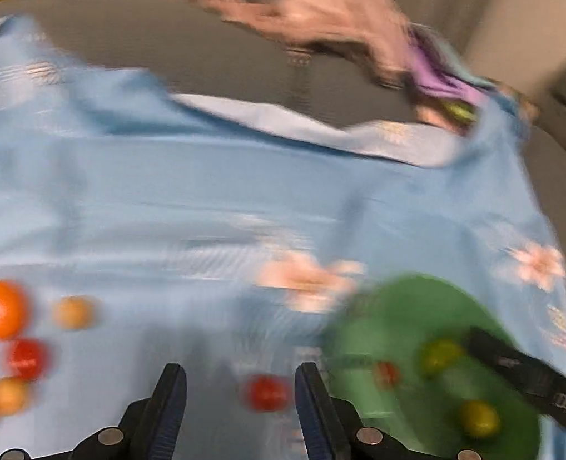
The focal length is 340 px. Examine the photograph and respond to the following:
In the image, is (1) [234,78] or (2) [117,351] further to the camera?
(1) [234,78]

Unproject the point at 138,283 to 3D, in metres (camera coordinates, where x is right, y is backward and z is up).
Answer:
(-0.113, -0.250, -0.040)

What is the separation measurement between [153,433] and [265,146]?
0.509 metres

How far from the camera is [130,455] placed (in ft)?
0.206

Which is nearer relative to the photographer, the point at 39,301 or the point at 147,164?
the point at 39,301

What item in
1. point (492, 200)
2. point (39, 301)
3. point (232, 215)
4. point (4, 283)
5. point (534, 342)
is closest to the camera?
point (4, 283)

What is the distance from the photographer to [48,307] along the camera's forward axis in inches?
8.36

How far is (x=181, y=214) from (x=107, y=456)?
0.300m

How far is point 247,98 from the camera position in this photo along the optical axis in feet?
1.690

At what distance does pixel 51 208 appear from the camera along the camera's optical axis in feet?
0.839

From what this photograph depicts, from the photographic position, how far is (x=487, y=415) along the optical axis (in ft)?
0.788

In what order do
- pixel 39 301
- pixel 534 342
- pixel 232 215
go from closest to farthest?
pixel 39 301 < pixel 232 215 < pixel 534 342

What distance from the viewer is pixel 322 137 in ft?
1.782

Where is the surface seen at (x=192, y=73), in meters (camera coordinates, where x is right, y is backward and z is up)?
(-0.127, -0.463, 0.239)

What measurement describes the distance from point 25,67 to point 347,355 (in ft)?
1.690

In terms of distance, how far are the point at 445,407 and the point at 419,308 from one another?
0.103m

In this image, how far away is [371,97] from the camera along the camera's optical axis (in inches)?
23.36

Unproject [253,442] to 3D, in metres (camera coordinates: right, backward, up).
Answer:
(-0.017, -0.199, -0.143)

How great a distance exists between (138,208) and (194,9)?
387 mm

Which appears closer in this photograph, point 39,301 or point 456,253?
point 39,301

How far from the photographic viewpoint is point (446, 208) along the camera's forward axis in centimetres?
63.1

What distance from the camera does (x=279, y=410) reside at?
0.221 meters

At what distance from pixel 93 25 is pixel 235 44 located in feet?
0.725
